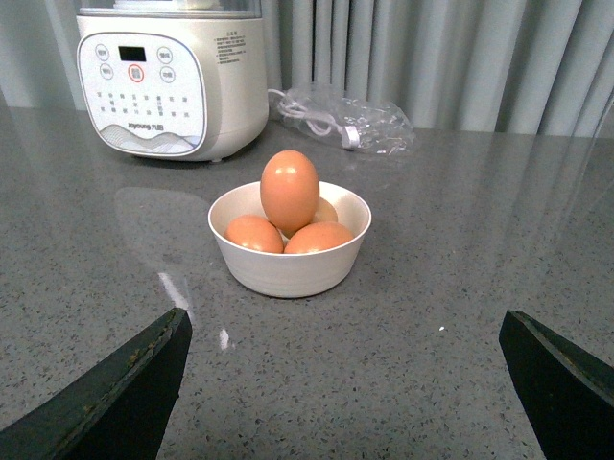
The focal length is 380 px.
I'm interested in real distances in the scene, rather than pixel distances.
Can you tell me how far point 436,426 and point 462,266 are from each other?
0.501ft

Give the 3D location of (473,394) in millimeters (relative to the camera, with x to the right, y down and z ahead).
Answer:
(90, 87, 206)

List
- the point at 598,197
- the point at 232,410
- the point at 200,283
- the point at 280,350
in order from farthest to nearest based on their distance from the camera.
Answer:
1. the point at 598,197
2. the point at 200,283
3. the point at 280,350
4. the point at 232,410

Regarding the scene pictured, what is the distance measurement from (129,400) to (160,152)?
0.424 metres

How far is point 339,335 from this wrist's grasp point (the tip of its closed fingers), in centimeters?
14.8

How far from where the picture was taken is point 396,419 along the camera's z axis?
0.193 metres

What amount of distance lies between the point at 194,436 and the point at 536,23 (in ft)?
2.379

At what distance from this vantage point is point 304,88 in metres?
0.651

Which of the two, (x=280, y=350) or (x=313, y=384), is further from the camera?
(x=280, y=350)

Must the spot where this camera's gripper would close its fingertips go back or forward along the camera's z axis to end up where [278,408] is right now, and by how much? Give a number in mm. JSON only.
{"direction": "forward", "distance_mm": 96}

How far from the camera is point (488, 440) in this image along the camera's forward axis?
184mm

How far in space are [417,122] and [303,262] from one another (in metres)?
0.544

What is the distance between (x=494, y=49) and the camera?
24.04 inches

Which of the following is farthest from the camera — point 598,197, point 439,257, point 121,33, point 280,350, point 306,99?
point 306,99

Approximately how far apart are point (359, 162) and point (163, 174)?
252 mm

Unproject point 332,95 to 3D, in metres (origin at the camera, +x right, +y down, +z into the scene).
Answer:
(0.039, -0.225, 0.615)

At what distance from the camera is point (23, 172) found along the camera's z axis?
0.463 m

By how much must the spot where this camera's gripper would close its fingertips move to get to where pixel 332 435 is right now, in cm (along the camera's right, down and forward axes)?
(0.4, 7.6, 8.5)

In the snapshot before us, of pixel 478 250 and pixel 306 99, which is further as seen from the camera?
pixel 306 99

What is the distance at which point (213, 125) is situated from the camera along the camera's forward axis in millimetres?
439

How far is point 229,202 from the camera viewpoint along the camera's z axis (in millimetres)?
303

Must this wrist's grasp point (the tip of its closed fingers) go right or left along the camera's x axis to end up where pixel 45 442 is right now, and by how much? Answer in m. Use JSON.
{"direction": "left", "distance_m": 0.048}

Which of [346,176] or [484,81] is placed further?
[484,81]

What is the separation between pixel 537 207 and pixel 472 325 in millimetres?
229

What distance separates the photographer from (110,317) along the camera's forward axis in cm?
25.1

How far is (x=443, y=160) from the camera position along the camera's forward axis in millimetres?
534

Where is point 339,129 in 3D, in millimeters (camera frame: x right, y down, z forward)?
(47, -158, 573)
